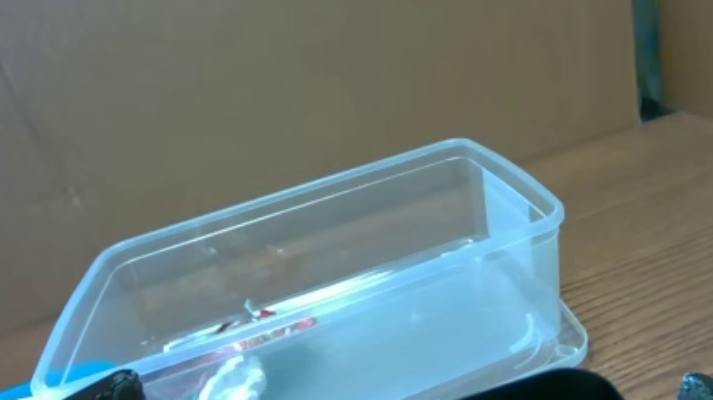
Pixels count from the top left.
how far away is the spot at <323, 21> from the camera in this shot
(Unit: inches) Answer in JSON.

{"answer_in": 22.4}

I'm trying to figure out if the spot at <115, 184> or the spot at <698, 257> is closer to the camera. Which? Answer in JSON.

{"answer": "spot at <698, 257>"}

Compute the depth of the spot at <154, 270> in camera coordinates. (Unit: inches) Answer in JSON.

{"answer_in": 18.2}

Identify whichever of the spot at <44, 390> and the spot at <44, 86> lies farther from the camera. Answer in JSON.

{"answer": "spot at <44, 86>"}

